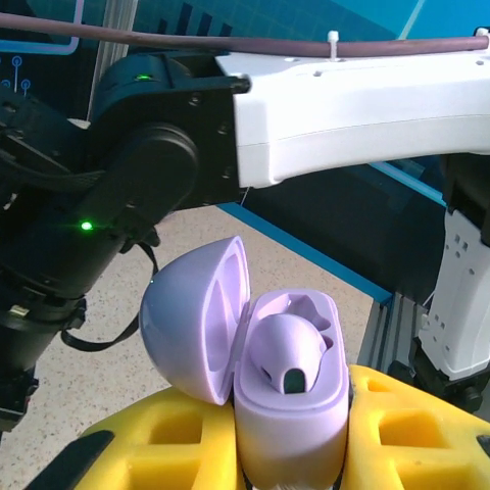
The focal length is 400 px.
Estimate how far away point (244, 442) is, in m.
0.066
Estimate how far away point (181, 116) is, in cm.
16.7
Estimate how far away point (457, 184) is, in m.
0.311
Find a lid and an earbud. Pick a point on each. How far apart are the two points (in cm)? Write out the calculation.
Lid: at (196, 300), depth: about 6.4 cm
Earbud: at (286, 344), depth: about 6.6 cm
Gap across the image: about 1.6 cm
Depth gap = 6.6 - 6.4 = 0.2 cm
Straight-line distance = sqrt(gap across the image^2 + depth gap^2) = sqrt(1.6^2 + 0.2^2) = 1.6 cm
